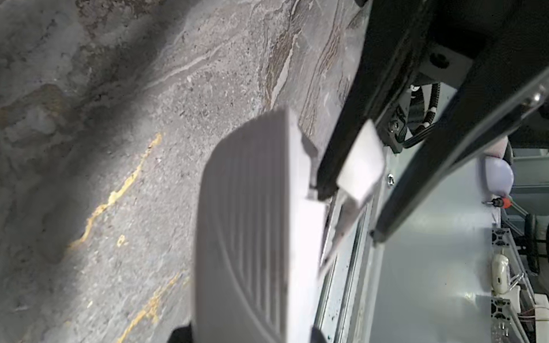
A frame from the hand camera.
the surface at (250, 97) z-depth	0.227 meters.
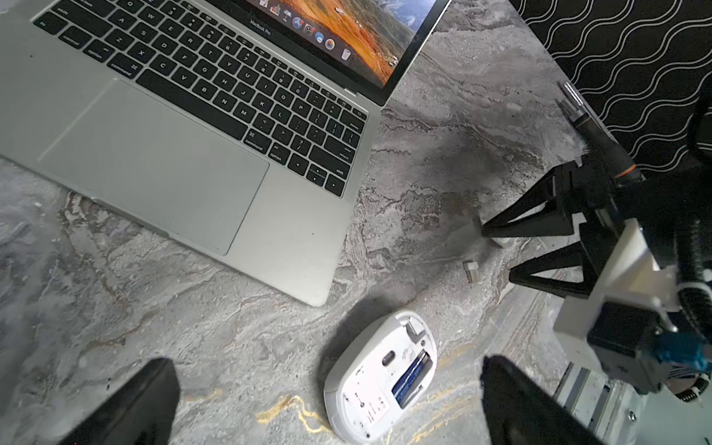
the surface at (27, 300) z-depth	0.200 meters.
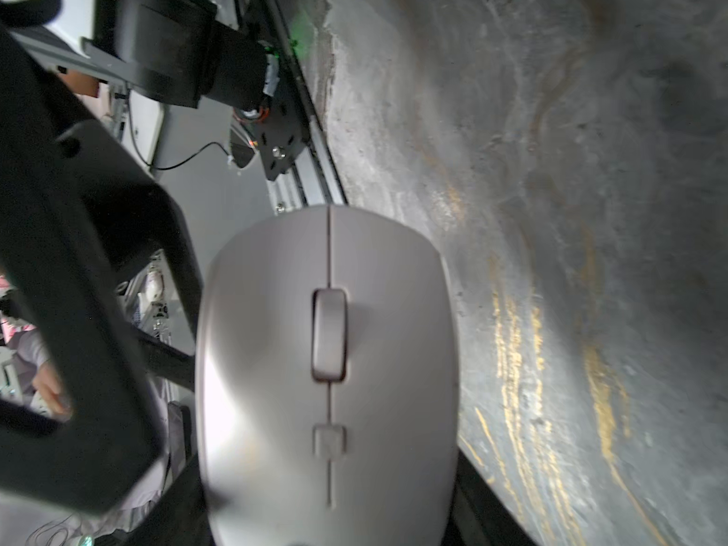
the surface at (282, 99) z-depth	0.302 meters.
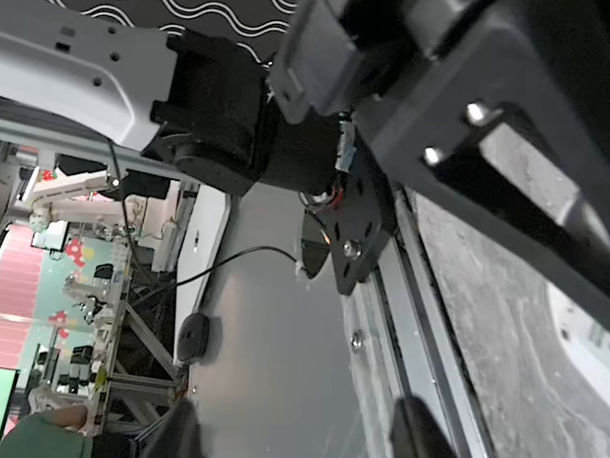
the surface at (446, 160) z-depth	0.140 meters.
